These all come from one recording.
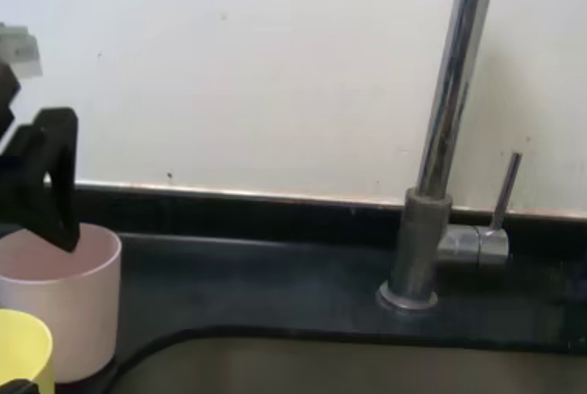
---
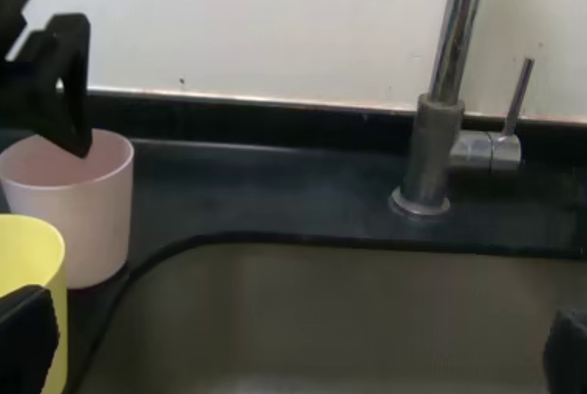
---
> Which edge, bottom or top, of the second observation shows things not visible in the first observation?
Bottom.
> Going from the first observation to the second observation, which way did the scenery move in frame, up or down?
Up.
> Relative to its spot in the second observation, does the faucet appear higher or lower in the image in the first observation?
Lower.
